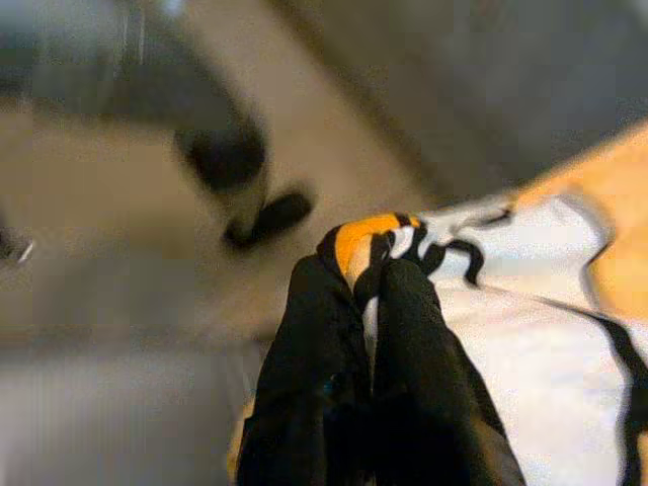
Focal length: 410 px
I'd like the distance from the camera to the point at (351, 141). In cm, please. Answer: 83.9 centimetres
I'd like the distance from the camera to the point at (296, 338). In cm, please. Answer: 6.7 centimetres
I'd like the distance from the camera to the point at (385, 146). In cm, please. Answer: 84.0 centimetres
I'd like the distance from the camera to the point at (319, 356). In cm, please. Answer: 6.3 centimetres
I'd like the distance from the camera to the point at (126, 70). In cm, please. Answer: 28.3 centimetres
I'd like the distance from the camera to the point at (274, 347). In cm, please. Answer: 6.9 centimetres
